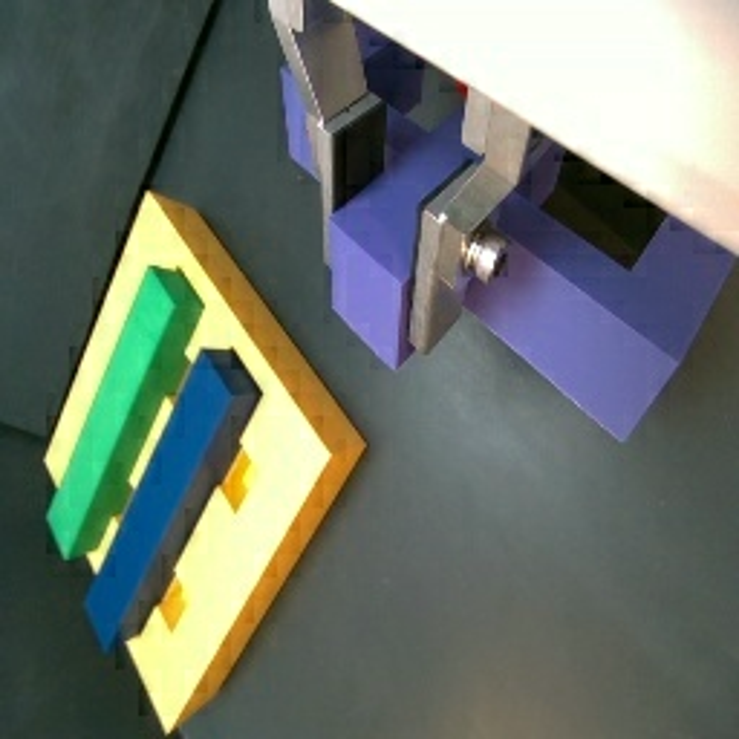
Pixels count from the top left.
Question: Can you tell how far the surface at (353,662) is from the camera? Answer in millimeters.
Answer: 337 mm

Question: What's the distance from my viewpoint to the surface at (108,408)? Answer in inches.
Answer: 13.5 in

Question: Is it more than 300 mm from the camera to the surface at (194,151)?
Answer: yep

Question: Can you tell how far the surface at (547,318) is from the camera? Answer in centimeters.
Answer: 14.8 cm

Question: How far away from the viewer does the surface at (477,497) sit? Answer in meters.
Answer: 0.295 m

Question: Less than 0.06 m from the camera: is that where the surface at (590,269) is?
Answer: nope

